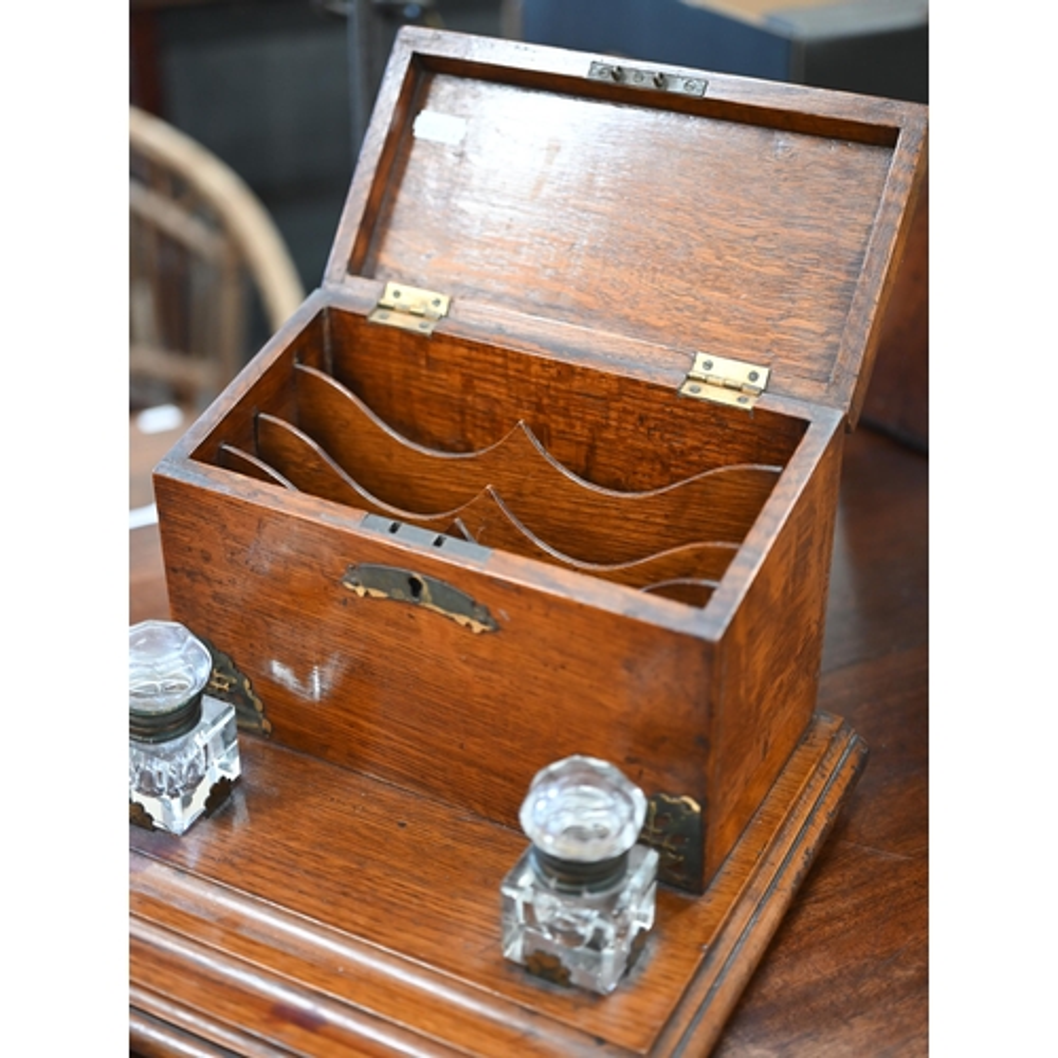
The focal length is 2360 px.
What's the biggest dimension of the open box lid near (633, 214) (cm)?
22.3
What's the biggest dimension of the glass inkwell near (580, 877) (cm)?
7.9
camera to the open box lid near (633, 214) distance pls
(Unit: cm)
97.1
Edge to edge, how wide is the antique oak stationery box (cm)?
23.4
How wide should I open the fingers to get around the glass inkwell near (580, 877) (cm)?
5.0
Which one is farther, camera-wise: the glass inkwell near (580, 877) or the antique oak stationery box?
antique oak stationery box
